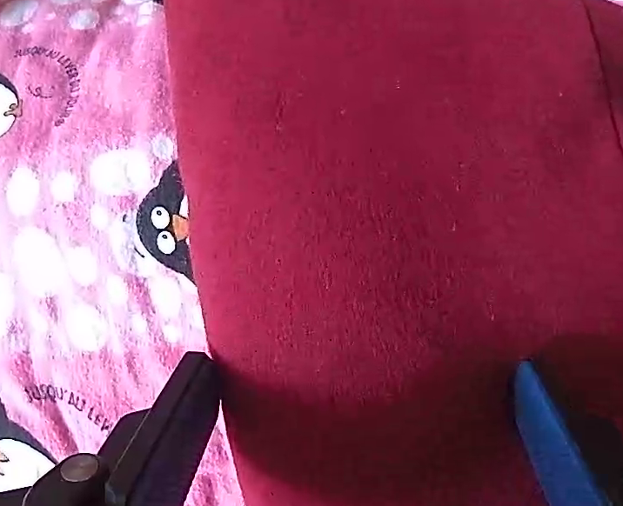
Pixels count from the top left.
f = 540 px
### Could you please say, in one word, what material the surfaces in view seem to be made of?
Fabric

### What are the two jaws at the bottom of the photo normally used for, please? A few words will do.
Gripping and picking up objects

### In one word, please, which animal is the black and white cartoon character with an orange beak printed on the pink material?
Penguin

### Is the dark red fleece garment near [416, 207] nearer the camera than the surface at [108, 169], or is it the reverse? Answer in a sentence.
I'd say the dark red fleece garment near [416, 207].

